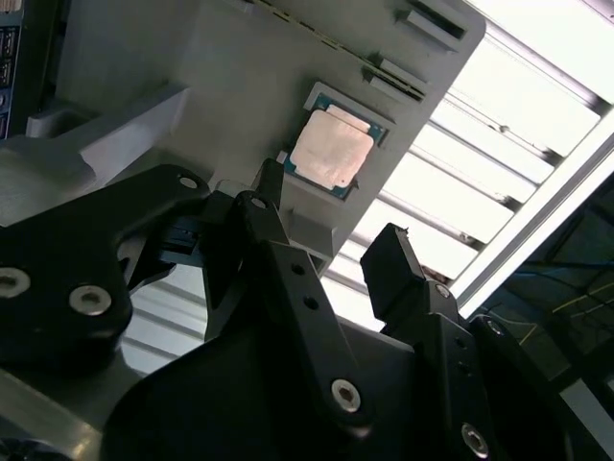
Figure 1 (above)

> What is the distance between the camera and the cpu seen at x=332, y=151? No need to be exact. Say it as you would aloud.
Nine inches
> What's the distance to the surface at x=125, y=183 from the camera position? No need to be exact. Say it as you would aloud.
Four inches
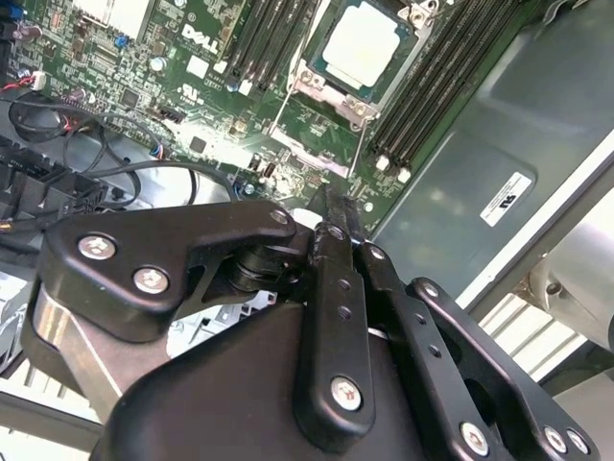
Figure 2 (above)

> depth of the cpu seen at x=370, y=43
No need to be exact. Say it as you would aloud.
Ten inches
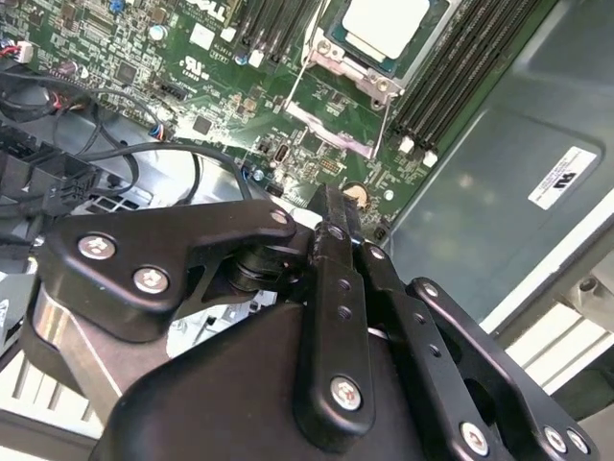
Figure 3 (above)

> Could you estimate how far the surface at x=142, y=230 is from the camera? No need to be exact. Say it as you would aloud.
Three inches
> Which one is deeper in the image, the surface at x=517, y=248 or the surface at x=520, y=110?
The surface at x=520, y=110
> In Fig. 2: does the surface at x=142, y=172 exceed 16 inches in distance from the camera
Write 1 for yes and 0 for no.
0
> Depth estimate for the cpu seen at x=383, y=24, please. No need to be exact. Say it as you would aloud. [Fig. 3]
Nine inches
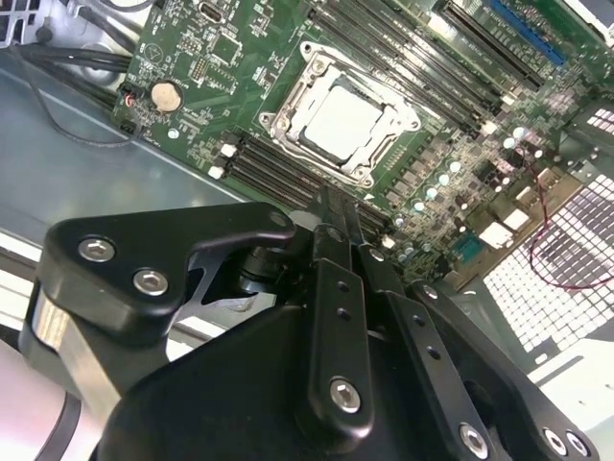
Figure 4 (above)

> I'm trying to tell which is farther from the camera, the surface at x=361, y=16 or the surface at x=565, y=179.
The surface at x=565, y=179
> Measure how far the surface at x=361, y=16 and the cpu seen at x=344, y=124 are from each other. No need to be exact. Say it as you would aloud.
Three inches
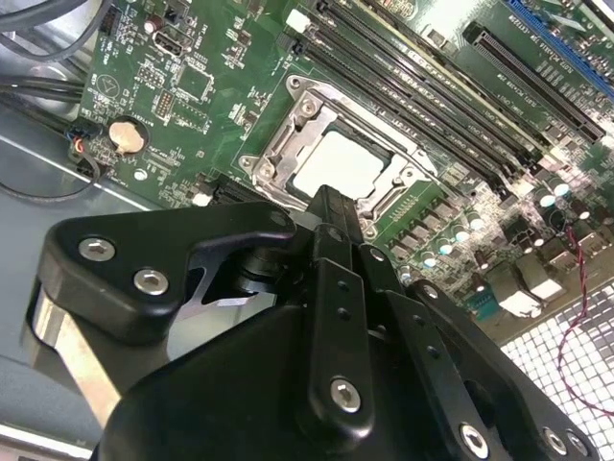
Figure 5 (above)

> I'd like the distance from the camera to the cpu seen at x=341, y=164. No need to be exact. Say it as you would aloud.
Nine inches
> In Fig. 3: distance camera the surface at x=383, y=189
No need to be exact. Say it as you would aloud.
Twelve inches
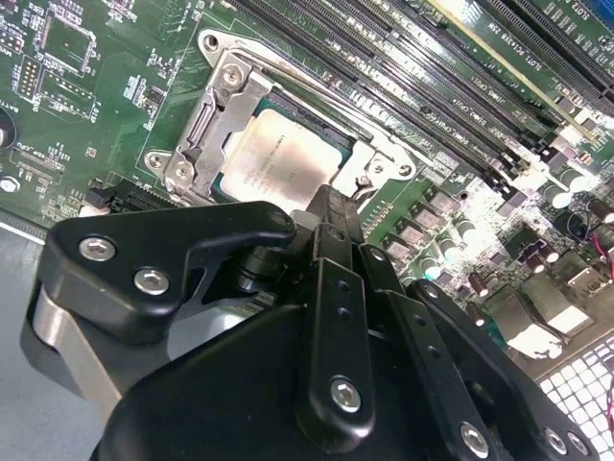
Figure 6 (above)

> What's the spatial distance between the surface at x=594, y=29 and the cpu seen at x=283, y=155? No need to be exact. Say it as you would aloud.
Five inches
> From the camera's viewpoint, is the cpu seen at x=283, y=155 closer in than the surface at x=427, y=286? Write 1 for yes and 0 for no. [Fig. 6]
0
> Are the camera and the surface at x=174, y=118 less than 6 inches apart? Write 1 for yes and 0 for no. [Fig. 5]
0
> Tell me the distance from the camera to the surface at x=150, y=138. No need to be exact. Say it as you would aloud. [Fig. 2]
Twelve inches
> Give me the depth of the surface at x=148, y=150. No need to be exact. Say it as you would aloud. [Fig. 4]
Eleven inches
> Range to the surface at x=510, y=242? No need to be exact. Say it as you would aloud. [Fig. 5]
Ten inches
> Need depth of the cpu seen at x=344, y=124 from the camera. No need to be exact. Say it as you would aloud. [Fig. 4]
Eleven inches
